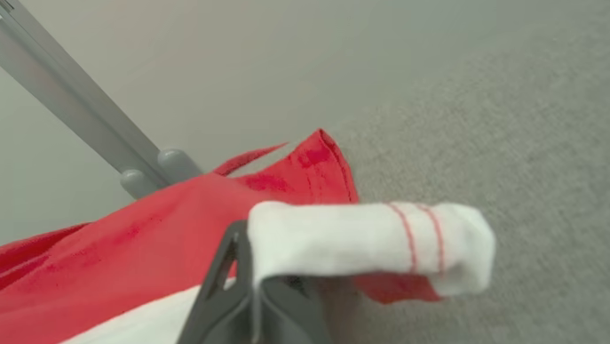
Input: How far from the camera would you say pixel [537, 61] is?
A. 0.34 m
B. 0.53 m
C. 0.21 m
D. 0.14 m
Output: C
Input: How far from the camera would you say pixel [115, 168] is?
A. 0.57 m
B. 0.39 m
C. 0.26 m
Output: A
Input: How far from the camera would you say pixel [534, 169] is?
A. 0.27 m
B. 0.17 m
Output: B
Input: How far from the camera would you say pixel [534, 91] is?
A. 0.20 m
B. 0.35 m
C. 0.11 m
D. 0.07 m
Output: A
Input: How far from the camera would you say pixel [471, 151] is?
A. 0.10 m
B. 0.06 m
C. 0.03 m
D. 0.19 m
Output: D
Input: How far from the camera would you say pixel [548, 23] is?
A. 0.23 m
B. 0.45 m
C. 0.86 m
Output: A
